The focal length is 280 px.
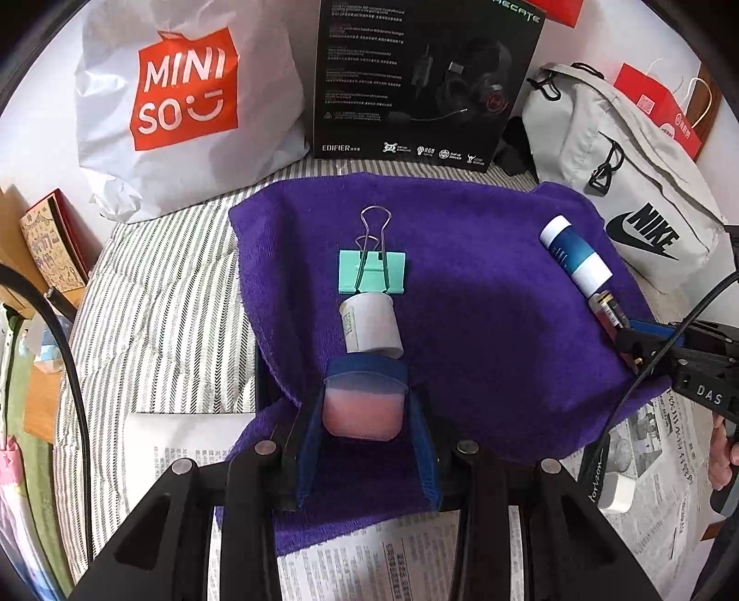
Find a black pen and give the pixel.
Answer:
(596, 472)

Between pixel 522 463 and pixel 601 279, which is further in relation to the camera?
pixel 601 279

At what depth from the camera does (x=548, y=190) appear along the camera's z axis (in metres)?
0.239

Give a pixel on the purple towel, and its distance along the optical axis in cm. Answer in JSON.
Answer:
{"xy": [485, 324], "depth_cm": 18.0}

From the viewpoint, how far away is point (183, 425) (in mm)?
130

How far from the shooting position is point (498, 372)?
16.3 centimetres

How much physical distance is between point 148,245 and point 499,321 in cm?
29.7

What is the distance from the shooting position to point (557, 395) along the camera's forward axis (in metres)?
0.158

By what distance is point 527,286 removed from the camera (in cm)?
20.1

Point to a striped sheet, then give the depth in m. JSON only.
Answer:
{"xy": [153, 301], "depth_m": 0.171}

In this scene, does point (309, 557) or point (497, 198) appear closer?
point (309, 557)

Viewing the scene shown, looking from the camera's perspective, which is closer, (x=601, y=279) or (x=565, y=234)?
(x=601, y=279)

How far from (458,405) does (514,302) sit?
3.71 inches

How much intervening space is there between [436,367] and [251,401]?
0.109 metres

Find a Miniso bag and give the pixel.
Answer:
(185, 102)

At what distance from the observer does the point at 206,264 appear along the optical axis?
19.1 centimetres

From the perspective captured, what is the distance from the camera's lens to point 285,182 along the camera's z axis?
0.606ft

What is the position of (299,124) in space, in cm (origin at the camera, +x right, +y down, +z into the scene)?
(-6.6, -19.5, 22.6)

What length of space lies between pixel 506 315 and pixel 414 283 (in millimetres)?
71

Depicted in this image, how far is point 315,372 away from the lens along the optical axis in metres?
0.151

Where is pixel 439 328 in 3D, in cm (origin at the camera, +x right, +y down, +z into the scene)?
(4.7, 0.4, 17.5)

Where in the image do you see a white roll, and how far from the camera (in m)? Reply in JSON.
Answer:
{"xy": [370, 326], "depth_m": 0.141}

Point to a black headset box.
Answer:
(425, 79)
